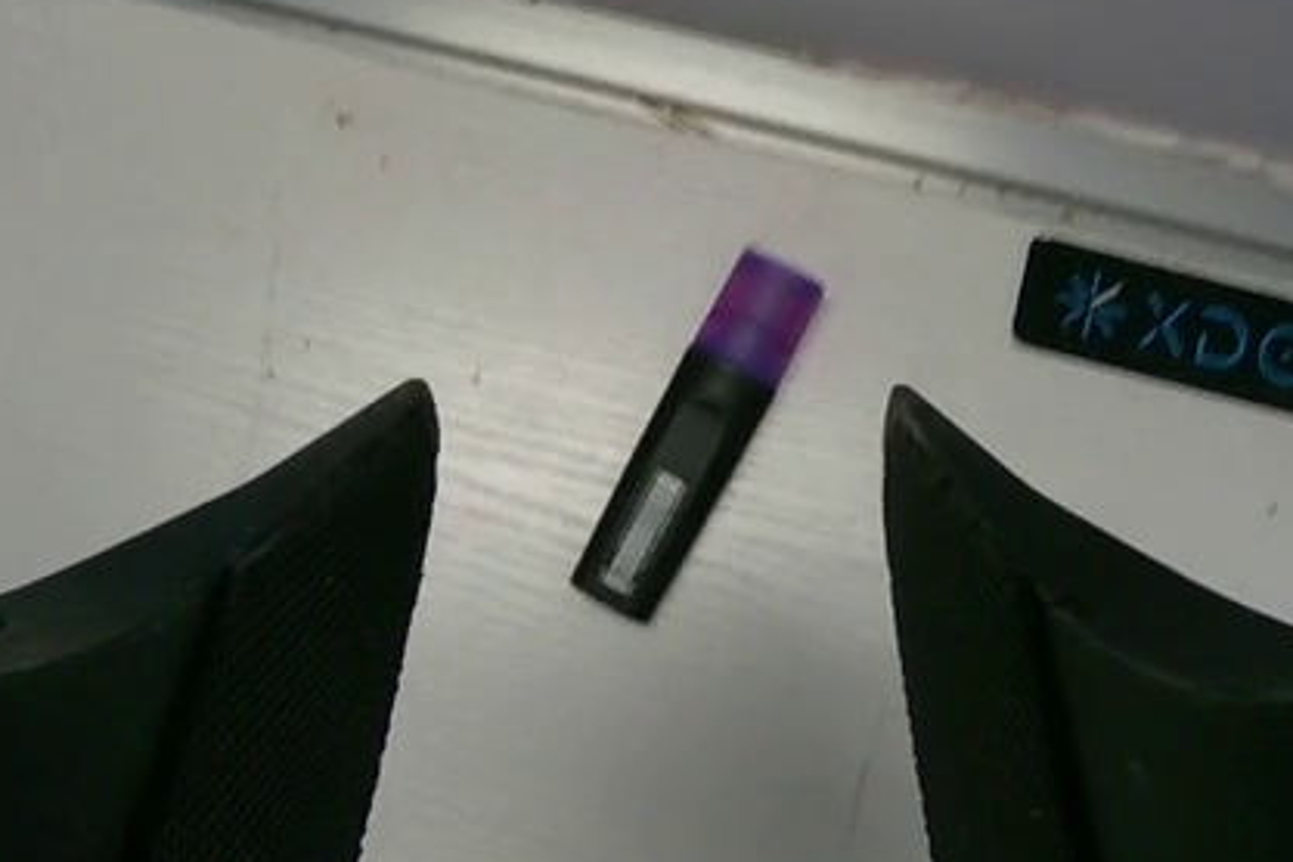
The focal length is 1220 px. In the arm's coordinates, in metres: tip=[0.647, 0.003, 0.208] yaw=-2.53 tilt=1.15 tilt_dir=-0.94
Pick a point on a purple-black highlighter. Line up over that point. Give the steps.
Purple-black highlighter: pixel (702, 479)
Going straight down, the gripper lands at: (706, 514)
Offset right in the image ≈ -0.001 m
Offset up in the image ≈ 0.009 m
Image right, in the arm's axes = (cos(yaw), sin(yaw)) = (cos(-2.53), sin(-2.53)) = (-0.819, -0.574)
Image up, in the arm's axes = (-sin(yaw), cos(yaw)) = (0.574, -0.819)
Move = offset right * image right + offset up * image up = -0.001 * (-0.819, -0.574) + 0.009 * (0.574, -0.819) = (0.006, -0.007) m
New position = tip + move = (0.647, 0.003) + (0.006, -0.007) = (0.653, -0.004) m
Length of the move = sqrt(0.006^2 + (-0.007)^2) = 0.009 m
Lined up already (within 0.02 m)? 0.009 < 0.02, so yes
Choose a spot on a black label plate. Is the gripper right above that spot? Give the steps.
Black label plate: pixel (1213, 336)
Going straight down, the gripper lands at: (706, 514)
Offset right in the image ≈ 0.145 m
Offset up in the image ≈ 0.051 m
Image right, in the arm's axes = (cos(yaw), sin(yaw)) = (cos(-2.53), sin(-2.53)) = (-0.819, -0.574)
Image up, in the arm's axes = (-sin(yaw), cos(yaw)) = (0.574, -0.819)
Move = offset right * image right + offset up * image up = 0.145 * (-0.819, -0.574) + 0.051 * (0.574, -0.819) = (-0.089, -0.125) m
New position = tip + move = (0.647, 0.003) + (-0.089, -0.125) = (0.558, -0.122) m
Length of the move = sqrt((-0.089)^2 + (-0.125)^2) = 0.153 m
Lined up (within 0.02 m)? 0.153 >= 0.02, so no
